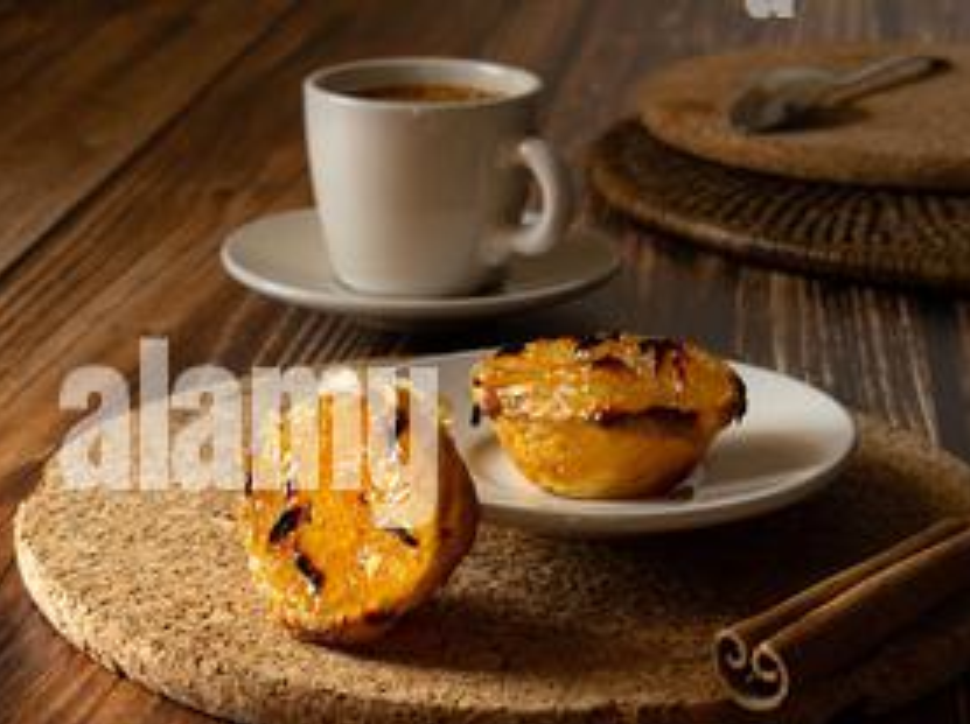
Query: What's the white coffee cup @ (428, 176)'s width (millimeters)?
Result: 86 millimeters wide.
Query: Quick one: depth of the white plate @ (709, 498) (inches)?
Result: About 38.9 inches from the camera.
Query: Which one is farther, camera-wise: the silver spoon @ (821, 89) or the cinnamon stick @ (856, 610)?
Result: That would be the silver spoon.
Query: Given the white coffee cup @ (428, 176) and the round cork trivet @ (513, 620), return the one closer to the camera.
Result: the round cork trivet
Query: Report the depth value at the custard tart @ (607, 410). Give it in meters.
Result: 0.972 meters.
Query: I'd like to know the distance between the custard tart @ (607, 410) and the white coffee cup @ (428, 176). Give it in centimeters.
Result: Somewhere around 27.1 centimeters.
